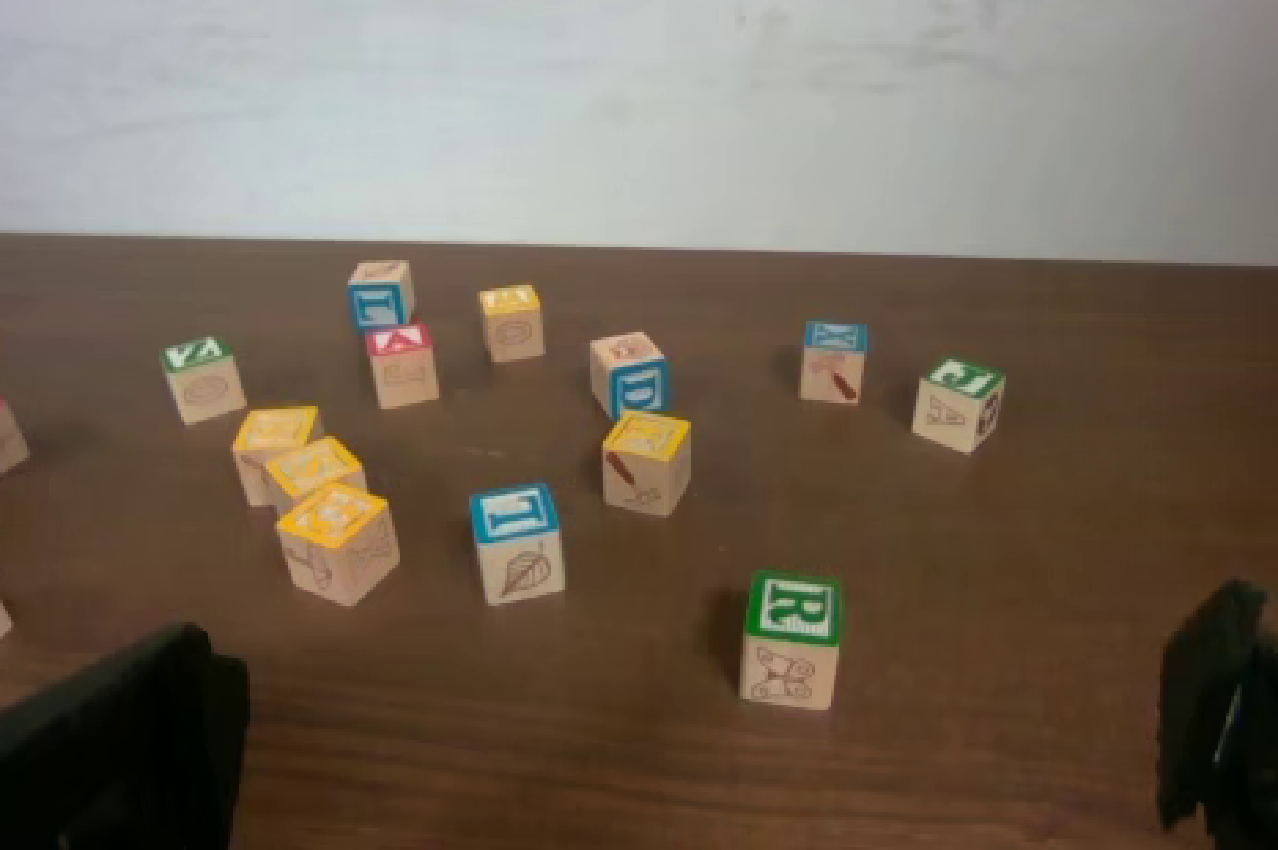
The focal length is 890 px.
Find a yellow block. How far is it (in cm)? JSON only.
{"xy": [648, 434], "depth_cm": 38.1}
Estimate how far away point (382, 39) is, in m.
0.588
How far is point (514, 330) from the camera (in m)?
0.498
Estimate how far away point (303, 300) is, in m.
0.572
